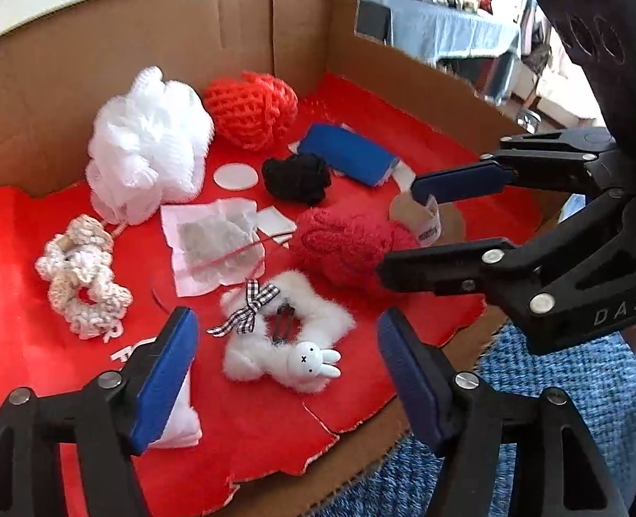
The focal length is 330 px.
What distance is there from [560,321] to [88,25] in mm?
281

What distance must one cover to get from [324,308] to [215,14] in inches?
8.89

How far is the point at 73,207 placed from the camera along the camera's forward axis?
19.5 centimetres

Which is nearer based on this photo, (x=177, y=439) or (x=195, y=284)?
(x=177, y=439)

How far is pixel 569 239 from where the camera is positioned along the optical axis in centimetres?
8.9

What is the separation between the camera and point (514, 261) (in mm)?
96

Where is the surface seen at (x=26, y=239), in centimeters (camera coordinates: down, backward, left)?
(-0.7, -15.7, 19.1)

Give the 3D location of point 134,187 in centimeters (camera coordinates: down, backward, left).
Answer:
(-3.9, -16.4, 10.3)

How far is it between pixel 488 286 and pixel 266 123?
18.2cm

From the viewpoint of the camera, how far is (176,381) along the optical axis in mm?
91

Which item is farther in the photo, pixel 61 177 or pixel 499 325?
pixel 61 177

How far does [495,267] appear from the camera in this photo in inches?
3.88

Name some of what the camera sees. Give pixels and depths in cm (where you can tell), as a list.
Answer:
- black scrunchie (297, 177): 20.2 cm
- orange mesh puff (250, 110)
- white mesh puff (145, 148)
- blue folded cloth (354, 152): 24.0 cm
- red sheet (36, 358): 11.6 cm
- cream scrunchie (84, 276): 13.2 cm

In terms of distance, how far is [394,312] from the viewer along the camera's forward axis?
0.360 ft

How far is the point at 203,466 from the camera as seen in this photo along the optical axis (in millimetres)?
115

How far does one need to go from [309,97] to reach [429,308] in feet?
0.799

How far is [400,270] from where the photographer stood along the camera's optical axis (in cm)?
13.0

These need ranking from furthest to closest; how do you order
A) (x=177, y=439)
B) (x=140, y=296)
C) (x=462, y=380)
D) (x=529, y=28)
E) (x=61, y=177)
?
(x=529, y=28)
(x=61, y=177)
(x=140, y=296)
(x=177, y=439)
(x=462, y=380)
